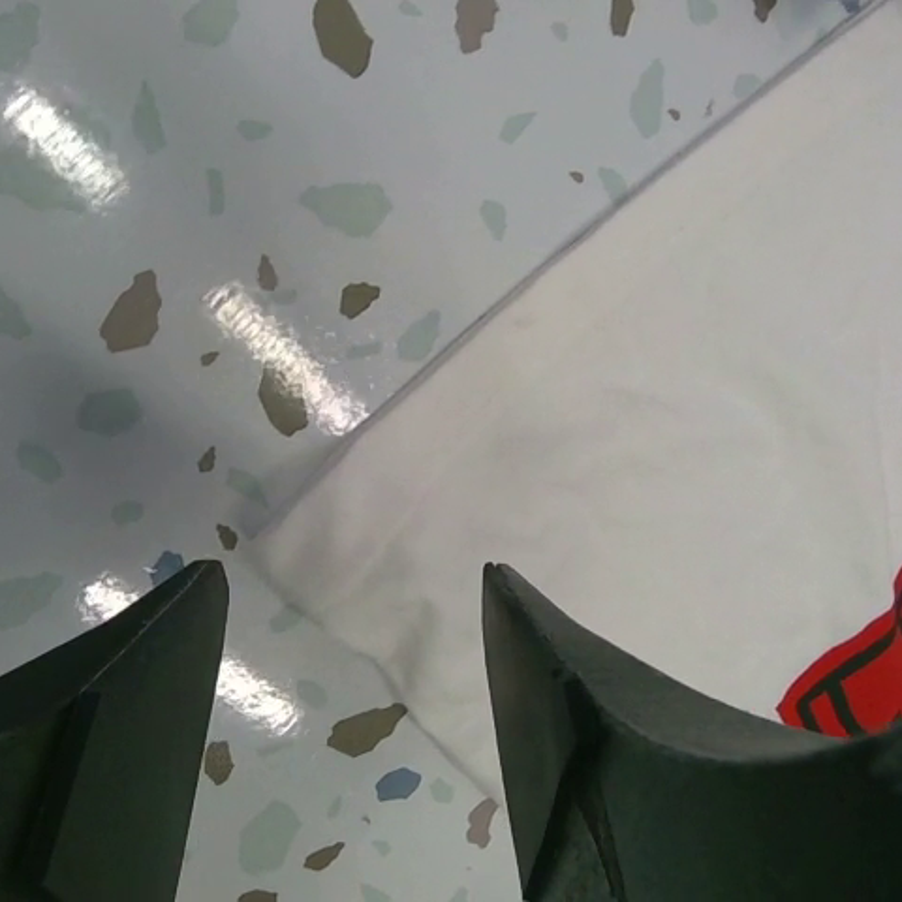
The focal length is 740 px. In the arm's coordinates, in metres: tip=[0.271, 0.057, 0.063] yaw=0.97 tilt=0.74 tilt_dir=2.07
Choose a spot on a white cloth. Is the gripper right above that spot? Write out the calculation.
White cloth: pixel (711, 431)
Going straight down, the gripper lands at: (277, 507)
Gap right in the picture ~ 0.158 m
Gap up in the picture ~ 0.011 m
Picture right, in the arm's axes = (cos(yaw), sin(yaw)) = (cos(0.97), sin(0.97)) = (0.565, 0.825)
Picture up, in the arm's axes = (-sin(yaw), cos(yaw)) = (-0.825, 0.565)
Move = gap right * picture right + gap up * picture up = 0.158 * (0.565, 0.825) + 0.011 * (-0.825, 0.565) = (0.080, 0.137) m
New position = tip + move = (0.271, 0.057) + (0.080, 0.137) = (0.351, 0.194) m
Length of the move = sqrt(0.080**2 + 0.137**2) = 0.159 m
Lined up (within 0.02 m)? 0.159 >= 0.02, so no
